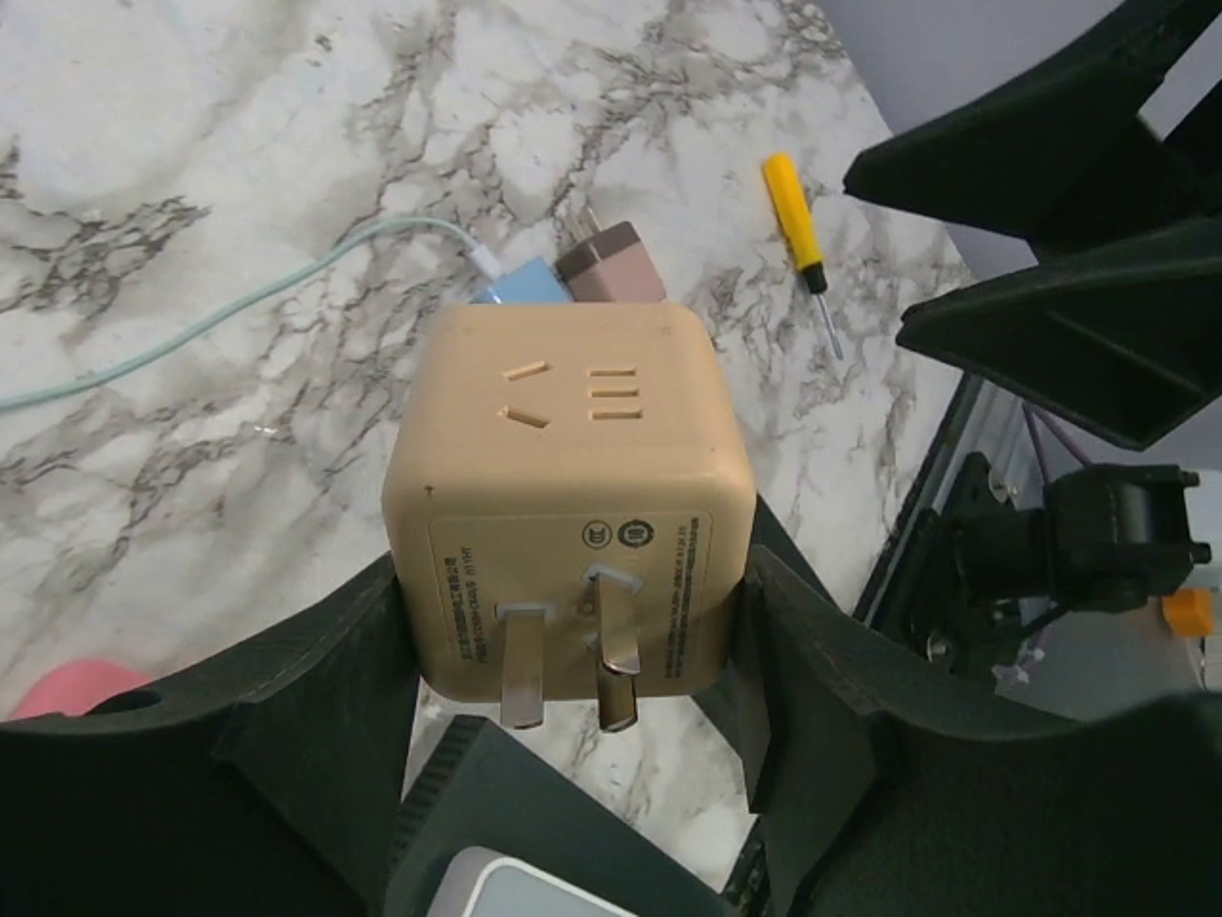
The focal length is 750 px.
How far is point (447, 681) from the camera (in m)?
0.129
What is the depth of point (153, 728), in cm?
6.0
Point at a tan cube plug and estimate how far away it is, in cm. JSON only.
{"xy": [569, 491], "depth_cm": 10.8}
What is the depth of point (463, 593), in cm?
11.8
